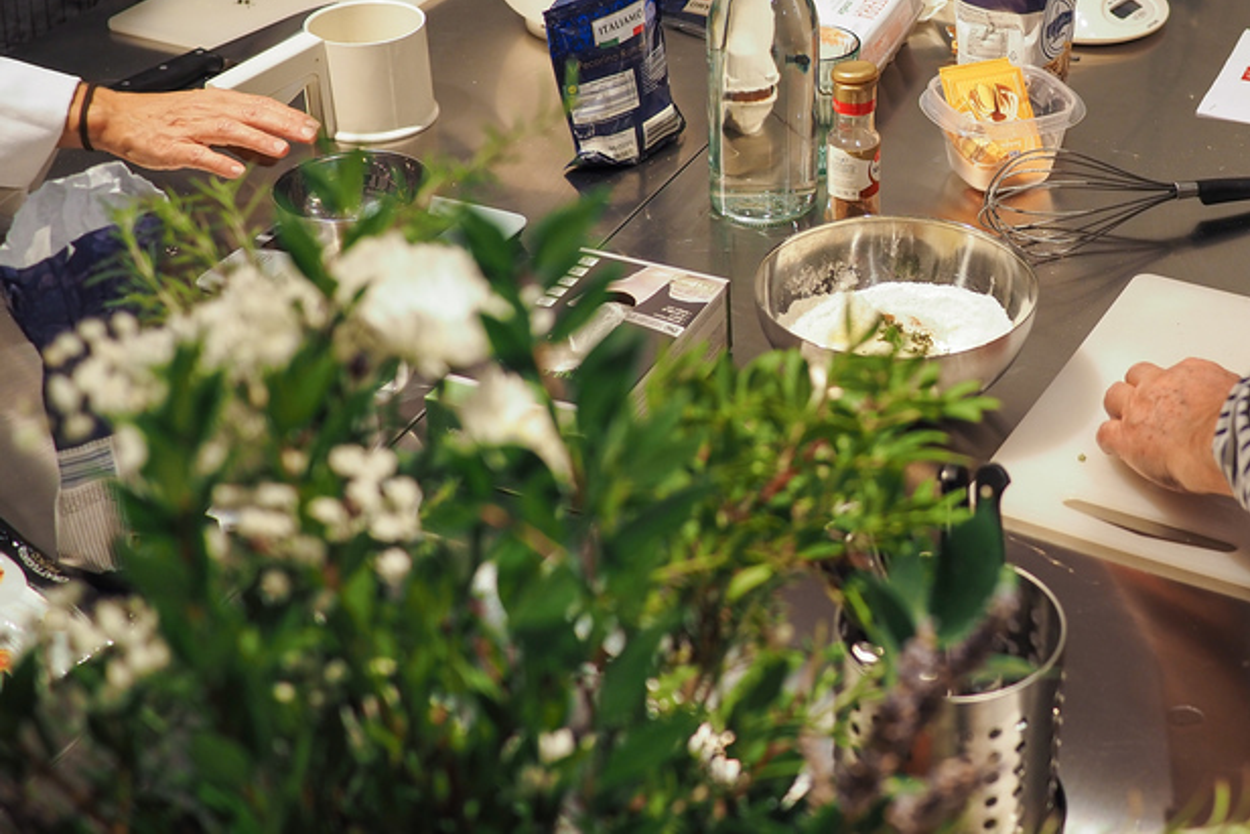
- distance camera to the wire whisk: 2.23 meters.
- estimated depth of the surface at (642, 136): 2.27 meters.
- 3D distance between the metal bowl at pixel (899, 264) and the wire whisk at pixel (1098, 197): 0.28 meters.
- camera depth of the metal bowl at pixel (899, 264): 2.06 meters.
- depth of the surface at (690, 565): 1.27 meters.
